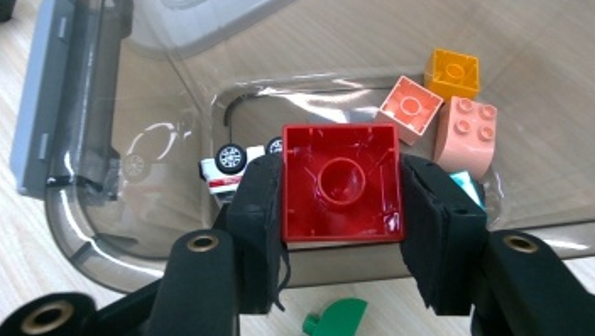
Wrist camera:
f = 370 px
Is the small white toy car at (227, 166) less than 140 mm out from the lens? (yes/no) no
Figure out whether pixel (281, 0) or the red brick at (323, 210) is nearer the camera. the red brick at (323, 210)
Find the depth of the orange brick at (455, 73). In millimeters, please. 251 mm
So how far away from us is pixel (570, 78) in this picture? In millimeters, please. 187 mm
How far is pixel (386, 75) from me, looking through this camera? In millimeters, please. 273 mm
Determine the distance from the orange brick at (455, 73) to the small white toy car at (227, 166). In millimeters, please. 169 mm
in the picture how much farther away pixel (95, 41) is than pixel (102, 270)
In millimeters, please. 32 mm
which of pixel (360, 53) and pixel (286, 233) does the camera see from farther away pixel (360, 53)
